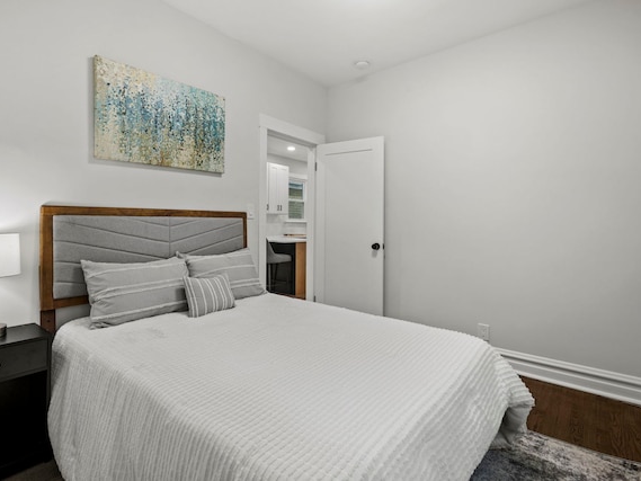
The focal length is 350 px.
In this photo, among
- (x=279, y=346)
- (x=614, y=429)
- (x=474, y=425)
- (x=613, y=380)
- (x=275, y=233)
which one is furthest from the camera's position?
(x=275, y=233)

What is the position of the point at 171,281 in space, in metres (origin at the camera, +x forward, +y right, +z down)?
(2.16, -0.92, 0.25)

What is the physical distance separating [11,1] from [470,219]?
3.40m

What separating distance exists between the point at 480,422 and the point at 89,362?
1.64 m

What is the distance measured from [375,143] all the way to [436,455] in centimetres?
297

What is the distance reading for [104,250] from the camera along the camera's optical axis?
6.99 feet

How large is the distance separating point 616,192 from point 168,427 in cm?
304

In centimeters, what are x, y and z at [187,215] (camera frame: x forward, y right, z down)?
(263, -101, -19)

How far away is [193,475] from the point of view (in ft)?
3.13

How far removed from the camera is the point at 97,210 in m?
2.15

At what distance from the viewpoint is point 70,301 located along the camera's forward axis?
6.61 ft

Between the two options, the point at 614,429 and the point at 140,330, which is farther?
the point at 614,429

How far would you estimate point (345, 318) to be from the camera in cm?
209

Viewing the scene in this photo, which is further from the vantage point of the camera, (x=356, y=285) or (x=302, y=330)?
(x=356, y=285)

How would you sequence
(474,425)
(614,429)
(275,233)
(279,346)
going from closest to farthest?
(474,425)
(279,346)
(614,429)
(275,233)

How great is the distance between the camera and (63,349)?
1729 millimetres

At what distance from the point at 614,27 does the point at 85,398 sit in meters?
3.85

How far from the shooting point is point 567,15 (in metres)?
2.64

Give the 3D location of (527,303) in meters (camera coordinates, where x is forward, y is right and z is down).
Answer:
(2.85, 1.66, 0.50)

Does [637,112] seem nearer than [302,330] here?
No

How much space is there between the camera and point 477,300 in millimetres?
3097

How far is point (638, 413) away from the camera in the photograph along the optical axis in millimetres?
2289

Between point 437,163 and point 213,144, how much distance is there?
2.01m
